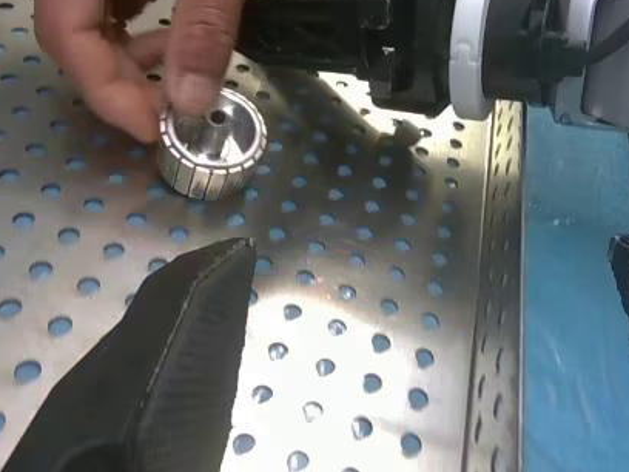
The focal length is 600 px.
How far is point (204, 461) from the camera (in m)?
0.074
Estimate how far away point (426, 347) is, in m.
0.189
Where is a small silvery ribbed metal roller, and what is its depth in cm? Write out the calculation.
Position in the image: (208, 155)
Edge pixels: (158, 167), (264, 127)
Span in the image = √((264 − 158)² + (167 − 127)²) = 113 px
Physical span ≈ 3.9 cm
Depth = focal length × physical span / span in the image = 600 × 3.9 / 113 = 20.7 cm
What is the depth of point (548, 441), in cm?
16.8
